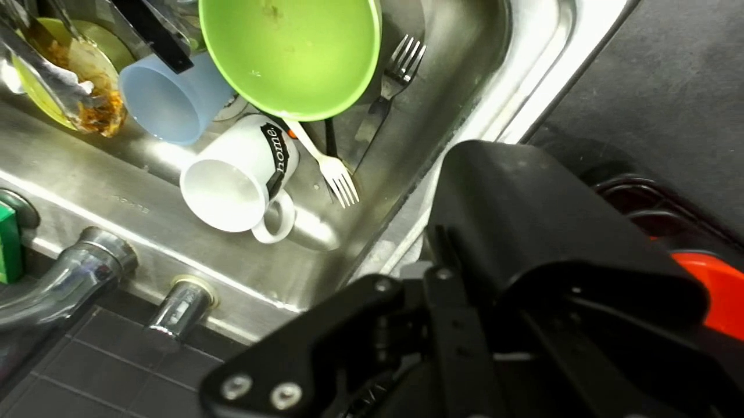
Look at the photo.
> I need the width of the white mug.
121 millimeters.
